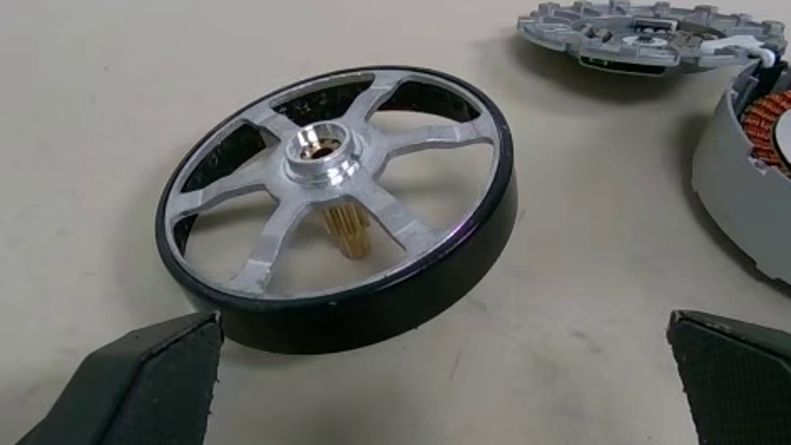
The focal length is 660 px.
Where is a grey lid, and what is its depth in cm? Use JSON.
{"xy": [621, 25], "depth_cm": 23.2}
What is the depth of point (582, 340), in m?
0.15
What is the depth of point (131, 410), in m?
0.07
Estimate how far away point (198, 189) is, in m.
0.17
